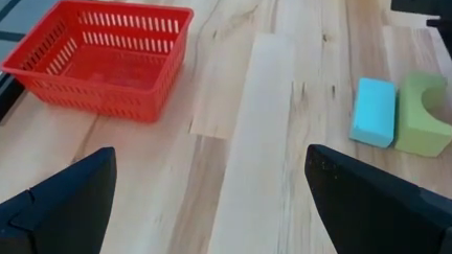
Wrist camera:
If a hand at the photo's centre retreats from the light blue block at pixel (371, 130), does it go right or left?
left
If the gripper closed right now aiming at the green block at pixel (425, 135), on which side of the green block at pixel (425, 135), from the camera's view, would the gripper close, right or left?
left
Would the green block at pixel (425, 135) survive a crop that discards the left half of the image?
yes
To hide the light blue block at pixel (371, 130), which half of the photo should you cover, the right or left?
right
